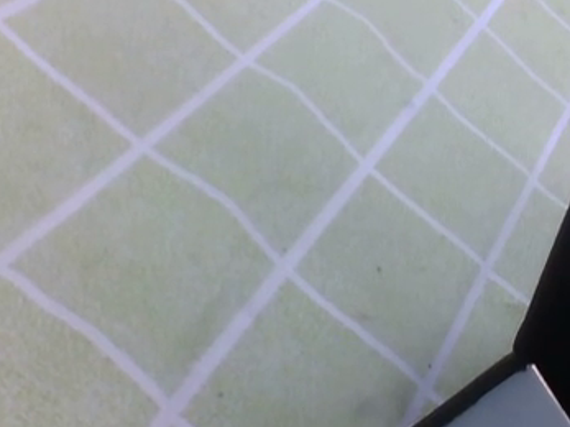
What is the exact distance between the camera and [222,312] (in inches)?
7.54

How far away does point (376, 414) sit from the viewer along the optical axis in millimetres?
196

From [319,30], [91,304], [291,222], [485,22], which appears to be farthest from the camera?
[485,22]

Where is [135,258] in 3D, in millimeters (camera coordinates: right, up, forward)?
(-28, -9, 188)

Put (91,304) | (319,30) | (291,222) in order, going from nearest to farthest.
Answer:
1. (91,304)
2. (291,222)
3. (319,30)

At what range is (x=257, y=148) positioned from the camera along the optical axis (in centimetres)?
22.4

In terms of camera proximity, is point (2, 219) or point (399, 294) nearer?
point (2, 219)

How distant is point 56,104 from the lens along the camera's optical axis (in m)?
0.20

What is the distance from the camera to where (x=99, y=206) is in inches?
7.54

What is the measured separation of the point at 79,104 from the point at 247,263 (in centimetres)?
4.7

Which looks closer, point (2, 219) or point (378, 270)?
point (2, 219)

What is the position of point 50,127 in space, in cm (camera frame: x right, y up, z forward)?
(-4.6, 1.7, 19.7)

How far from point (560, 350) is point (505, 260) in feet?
0.21

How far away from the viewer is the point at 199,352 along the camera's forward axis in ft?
0.60

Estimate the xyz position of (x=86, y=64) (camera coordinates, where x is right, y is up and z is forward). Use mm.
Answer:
(-42, 31, 213)

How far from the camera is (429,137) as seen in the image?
26.3cm

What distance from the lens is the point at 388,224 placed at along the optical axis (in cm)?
23.3

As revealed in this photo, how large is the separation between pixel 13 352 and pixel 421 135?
0.13 m

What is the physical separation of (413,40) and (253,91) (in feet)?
0.23

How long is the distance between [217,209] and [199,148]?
16mm

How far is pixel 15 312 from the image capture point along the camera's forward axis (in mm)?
168

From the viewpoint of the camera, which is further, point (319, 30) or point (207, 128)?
point (319, 30)

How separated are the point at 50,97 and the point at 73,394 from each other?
0.217ft
